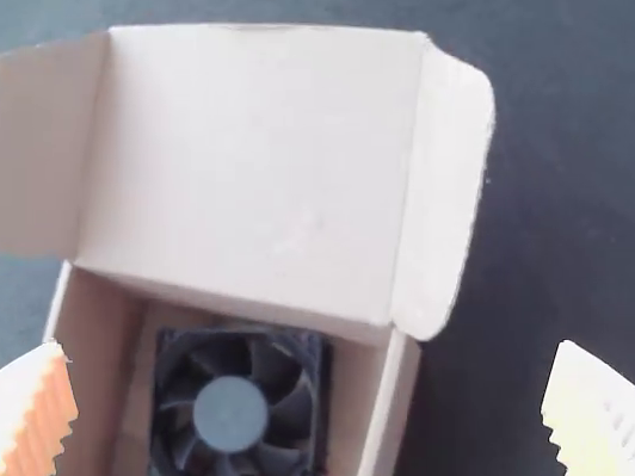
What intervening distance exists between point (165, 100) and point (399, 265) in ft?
0.443

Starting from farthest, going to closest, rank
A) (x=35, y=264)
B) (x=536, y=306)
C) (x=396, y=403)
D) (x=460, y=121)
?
(x=35, y=264) > (x=536, y=306) > (x=396, y=403) > (x=460, y=121)

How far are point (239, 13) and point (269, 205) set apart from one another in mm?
239

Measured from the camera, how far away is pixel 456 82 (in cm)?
21.9

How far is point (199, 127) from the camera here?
11.65 inches

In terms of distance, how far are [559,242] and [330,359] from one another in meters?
0.147

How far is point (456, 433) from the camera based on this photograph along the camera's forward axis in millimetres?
335

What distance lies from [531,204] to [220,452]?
224mm

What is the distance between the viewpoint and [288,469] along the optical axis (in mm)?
324

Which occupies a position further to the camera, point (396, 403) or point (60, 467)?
point (60, 467)

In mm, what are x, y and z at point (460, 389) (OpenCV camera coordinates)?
(78, 82, 342)

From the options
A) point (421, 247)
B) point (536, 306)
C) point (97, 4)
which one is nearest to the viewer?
point (421, 247)

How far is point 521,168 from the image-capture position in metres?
0.375

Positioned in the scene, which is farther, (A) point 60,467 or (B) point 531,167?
(B) point 531,167

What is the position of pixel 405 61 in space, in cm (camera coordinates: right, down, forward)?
(3.8, -7.6, 27.1)

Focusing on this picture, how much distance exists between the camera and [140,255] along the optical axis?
0.301 metres

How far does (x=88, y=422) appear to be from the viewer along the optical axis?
341 mm

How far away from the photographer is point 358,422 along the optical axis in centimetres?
34.6

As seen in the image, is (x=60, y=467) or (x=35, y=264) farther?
(x=35, y=264)

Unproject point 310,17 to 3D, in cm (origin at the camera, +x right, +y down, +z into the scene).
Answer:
(-0.4, -15.8, 44.6)

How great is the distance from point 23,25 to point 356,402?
1.479ft

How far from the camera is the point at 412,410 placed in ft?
1.131

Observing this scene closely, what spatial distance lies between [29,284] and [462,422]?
30.8 centimetres
